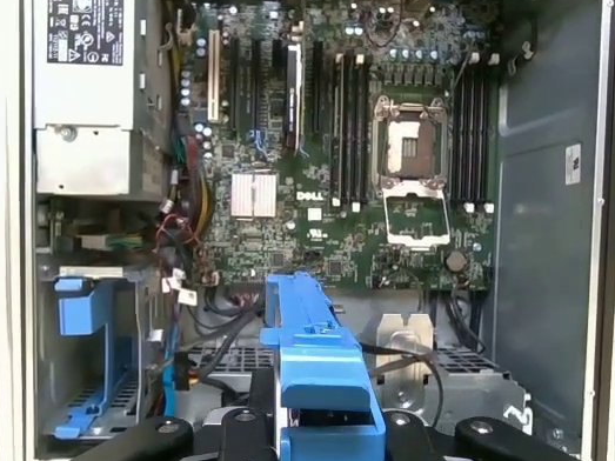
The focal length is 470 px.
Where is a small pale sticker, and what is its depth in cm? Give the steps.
Location: (573, 165)
Endpoints: (573, 145), (573, 184)
Apparent span = 184 - 145 = 39 px
Physical span ~ 3.1 cm
Depth = focal length * physical span / apparent span = 470 * 3.1 / 39 = 37.4 cm
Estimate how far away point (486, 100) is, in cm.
47.9
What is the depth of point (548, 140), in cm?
40.6
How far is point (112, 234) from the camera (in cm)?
40.3
